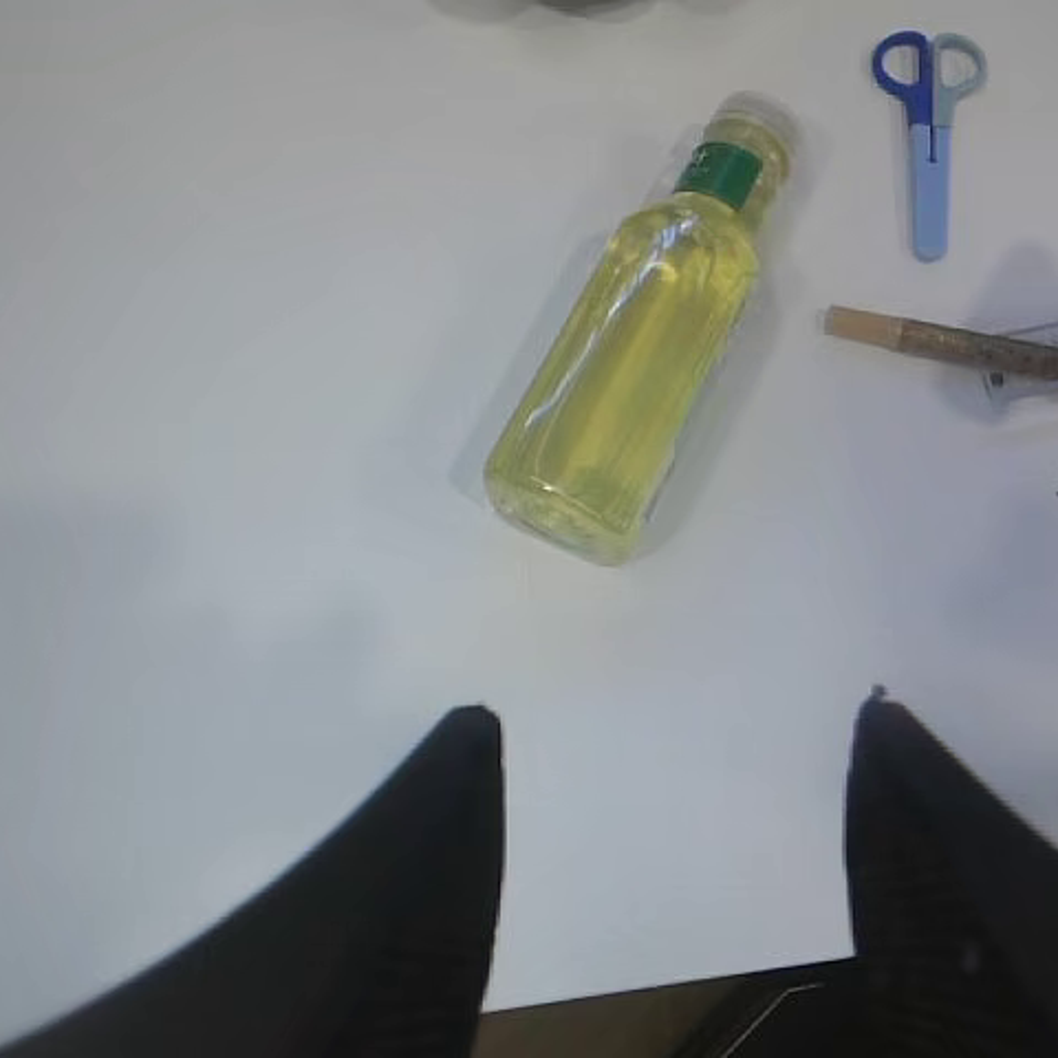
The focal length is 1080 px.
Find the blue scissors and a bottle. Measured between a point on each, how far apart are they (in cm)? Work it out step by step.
Blue scissors: at (929, 100), depth ≈ 50.9 cm
Bottle: at (585, 450), depth ≈ 38.8 cm
Gap across the image ≈ 22.7 cm
Depth gap = 50.9 − 38.8 = 12.1 cm
Distance = √(gap across the image² + depth gap²) = √(22.7² + 12.1²) = 25.7 cm
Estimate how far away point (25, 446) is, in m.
0.437
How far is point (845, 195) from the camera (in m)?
0.497
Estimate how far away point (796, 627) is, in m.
0.429
